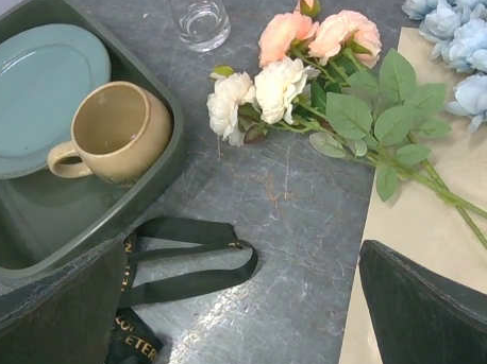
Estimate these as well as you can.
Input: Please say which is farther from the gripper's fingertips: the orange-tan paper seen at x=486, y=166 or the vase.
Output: the vase
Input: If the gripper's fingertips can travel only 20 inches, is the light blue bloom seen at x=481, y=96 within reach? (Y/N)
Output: Y
